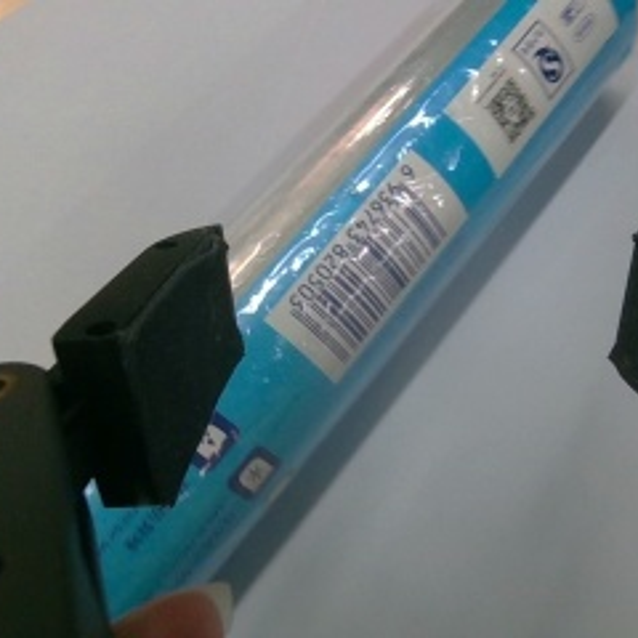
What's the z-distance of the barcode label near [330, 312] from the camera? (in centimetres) 14.7
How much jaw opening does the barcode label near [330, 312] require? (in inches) 0.9
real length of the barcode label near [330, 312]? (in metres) 0.061
